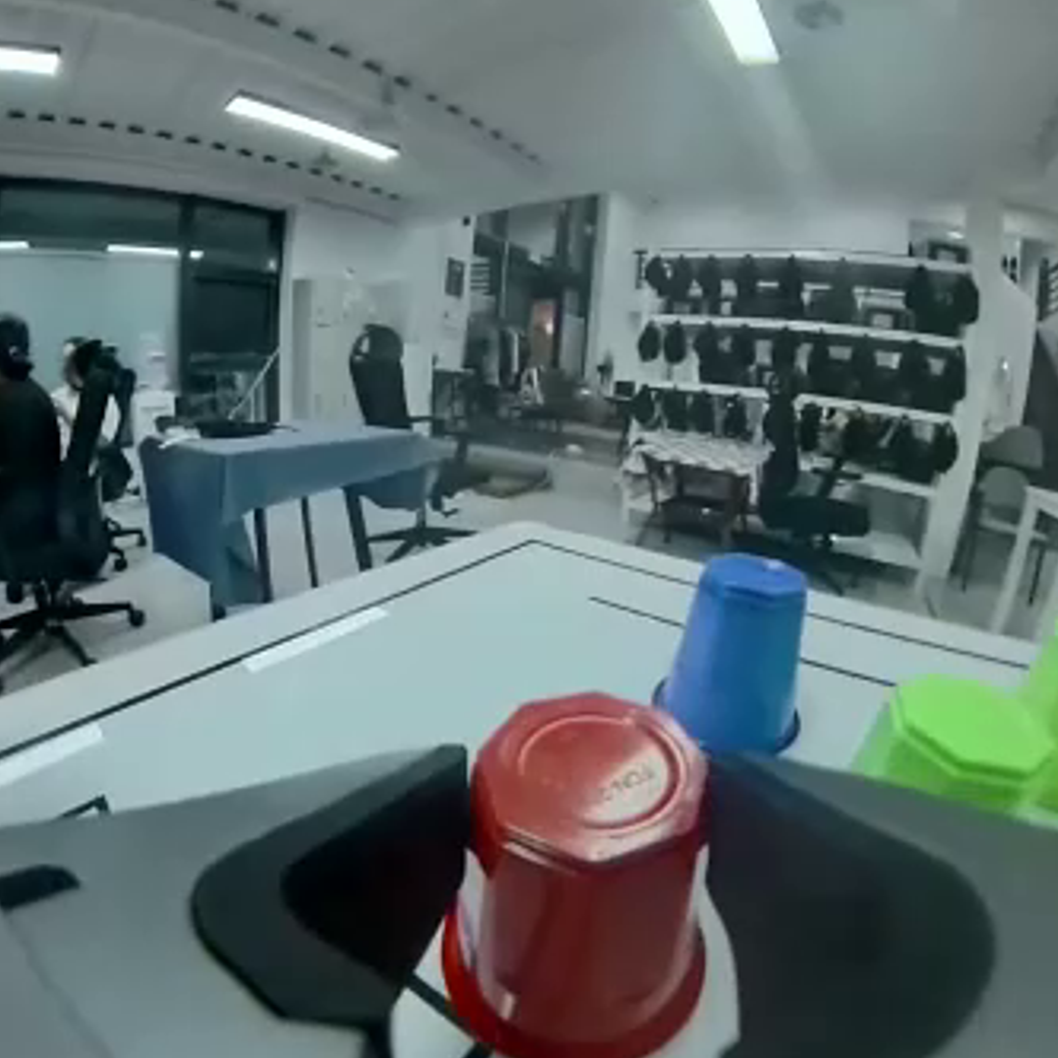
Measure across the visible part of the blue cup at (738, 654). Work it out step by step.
Actual size ≈ 5.3 cm
Edges: (678, 650), (798, 659)
Size in pixels = √((798 - 678)² + (659 - 650)²) = 120 px
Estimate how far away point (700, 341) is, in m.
2.88
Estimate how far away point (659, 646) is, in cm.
28.7
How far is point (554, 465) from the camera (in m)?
4.68
